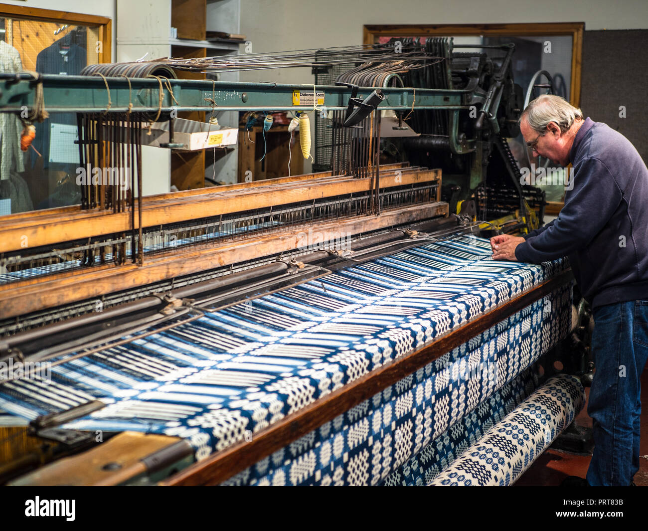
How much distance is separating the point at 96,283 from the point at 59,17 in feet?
11.9

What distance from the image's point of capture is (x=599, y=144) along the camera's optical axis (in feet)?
8.49

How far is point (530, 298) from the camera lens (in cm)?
289

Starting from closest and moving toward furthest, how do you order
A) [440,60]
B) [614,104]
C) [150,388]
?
[150,388]
[440,60]
[614,104]

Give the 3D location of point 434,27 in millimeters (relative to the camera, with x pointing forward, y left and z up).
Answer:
(6660, -1077, 2313)

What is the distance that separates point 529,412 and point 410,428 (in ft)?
3.52

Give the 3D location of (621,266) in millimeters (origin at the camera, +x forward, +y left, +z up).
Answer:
(2643, -1145, -6)

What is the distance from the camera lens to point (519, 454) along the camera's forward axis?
2.67m

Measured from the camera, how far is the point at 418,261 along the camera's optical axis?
2926mm

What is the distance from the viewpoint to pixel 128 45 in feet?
17.3

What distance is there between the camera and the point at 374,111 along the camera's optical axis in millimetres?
3045

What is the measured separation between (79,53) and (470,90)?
308 cm

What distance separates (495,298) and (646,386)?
2320mm

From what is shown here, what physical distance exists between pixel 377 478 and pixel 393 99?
1.67 m

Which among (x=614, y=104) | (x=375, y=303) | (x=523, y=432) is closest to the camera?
(x=375, y=303)

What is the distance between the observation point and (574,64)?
20.2 feet

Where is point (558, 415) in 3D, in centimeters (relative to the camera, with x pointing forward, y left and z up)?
(306, -105, -67)

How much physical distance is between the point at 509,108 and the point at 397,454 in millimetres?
2524

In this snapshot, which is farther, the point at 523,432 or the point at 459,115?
the point at 459,115

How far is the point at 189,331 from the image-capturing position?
6.28 ft

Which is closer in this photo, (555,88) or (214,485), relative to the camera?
(214,485)

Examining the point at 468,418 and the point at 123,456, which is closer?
the point at 123,456

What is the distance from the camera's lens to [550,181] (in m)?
6.82
